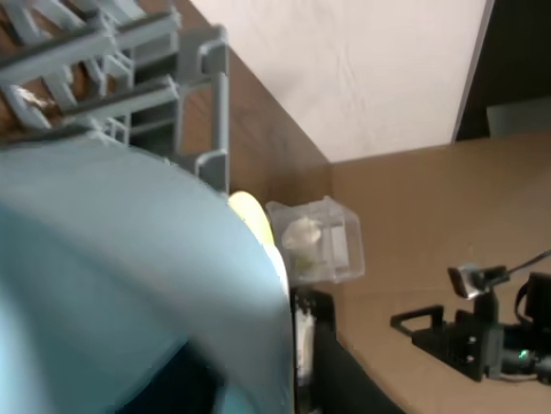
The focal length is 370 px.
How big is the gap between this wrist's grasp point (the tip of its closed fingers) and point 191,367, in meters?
0.026

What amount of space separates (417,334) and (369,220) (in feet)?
2.294

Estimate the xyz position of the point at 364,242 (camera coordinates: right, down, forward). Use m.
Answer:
(0.262, 0.104, 1.114)

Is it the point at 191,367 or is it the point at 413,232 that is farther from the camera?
the point at 413,232

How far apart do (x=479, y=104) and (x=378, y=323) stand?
65.5 centimetres

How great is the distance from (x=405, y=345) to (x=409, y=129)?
58.3 cm

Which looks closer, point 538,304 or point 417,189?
point 538,304

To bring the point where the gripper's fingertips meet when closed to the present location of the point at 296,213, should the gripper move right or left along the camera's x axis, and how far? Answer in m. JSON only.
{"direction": "right", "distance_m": 0.037}

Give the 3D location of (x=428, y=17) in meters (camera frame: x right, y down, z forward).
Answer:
(0.215, -0.266, 0.528)

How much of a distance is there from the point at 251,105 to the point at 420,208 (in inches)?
26.61

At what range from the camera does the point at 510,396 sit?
3.066 feet

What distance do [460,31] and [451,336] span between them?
1.442ft

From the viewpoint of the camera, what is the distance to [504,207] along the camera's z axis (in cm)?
101.4

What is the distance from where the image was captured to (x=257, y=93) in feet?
2.107

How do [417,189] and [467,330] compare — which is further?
[417,189]

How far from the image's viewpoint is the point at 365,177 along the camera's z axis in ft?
3.760

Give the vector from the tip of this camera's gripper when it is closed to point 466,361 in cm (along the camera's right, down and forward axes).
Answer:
(21.7, 13.9, 32.5)

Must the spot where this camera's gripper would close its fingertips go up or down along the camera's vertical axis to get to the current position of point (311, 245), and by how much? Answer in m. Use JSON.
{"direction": "down", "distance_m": 0.040}

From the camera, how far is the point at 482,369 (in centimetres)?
41.8

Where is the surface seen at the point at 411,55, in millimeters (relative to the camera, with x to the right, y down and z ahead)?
(223, -249, 618)

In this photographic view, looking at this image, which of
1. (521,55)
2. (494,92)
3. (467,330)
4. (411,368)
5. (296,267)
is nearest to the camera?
(467,330)

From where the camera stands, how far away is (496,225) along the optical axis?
1.014m

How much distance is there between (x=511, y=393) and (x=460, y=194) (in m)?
0.517

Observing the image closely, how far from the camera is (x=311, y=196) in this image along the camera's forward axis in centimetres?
91.0

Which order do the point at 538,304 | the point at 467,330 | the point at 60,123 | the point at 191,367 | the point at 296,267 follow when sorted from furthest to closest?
the point at 296,267 → the point at 538,304 → the point at 467,330 → the point at 60,123 → the point at 191,367

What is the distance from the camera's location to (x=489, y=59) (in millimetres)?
796

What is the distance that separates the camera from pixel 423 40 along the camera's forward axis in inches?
22.76
